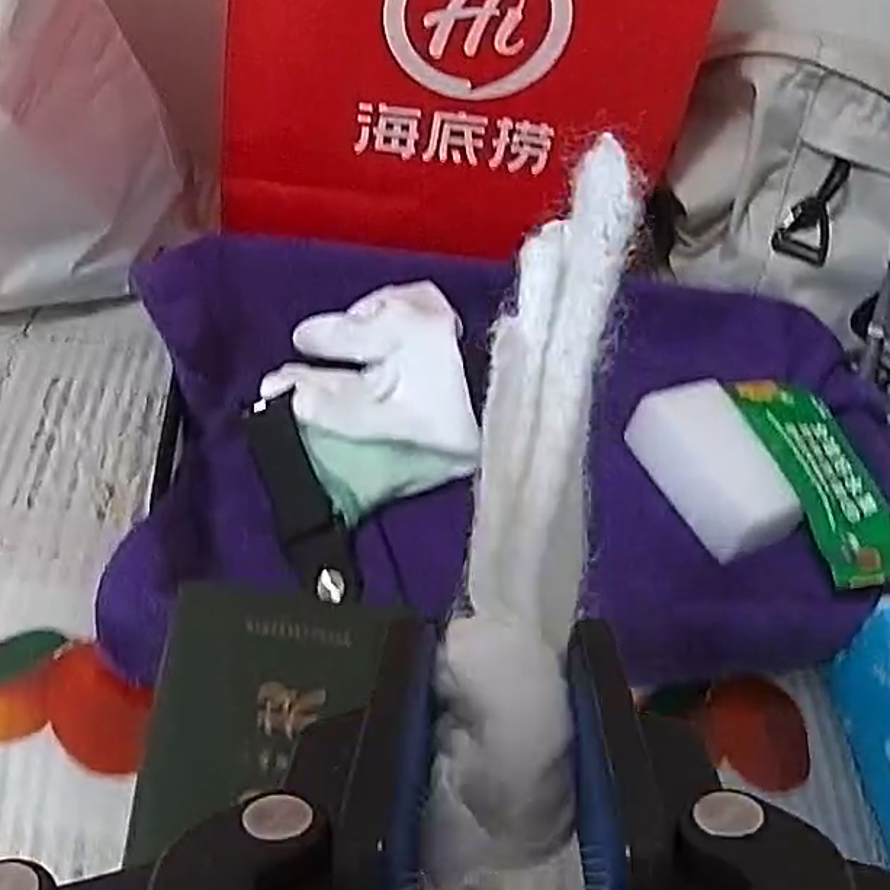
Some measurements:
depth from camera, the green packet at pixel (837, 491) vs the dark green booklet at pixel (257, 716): farther
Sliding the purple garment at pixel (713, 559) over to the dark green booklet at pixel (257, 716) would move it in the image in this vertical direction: down.
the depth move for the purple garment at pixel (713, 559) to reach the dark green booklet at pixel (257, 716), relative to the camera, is closer
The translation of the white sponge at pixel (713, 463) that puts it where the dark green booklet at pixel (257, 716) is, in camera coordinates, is 16 centimeters to the left, 6 centimeters down and 16 centimeters back.
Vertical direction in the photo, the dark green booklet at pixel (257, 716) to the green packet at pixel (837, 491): up.
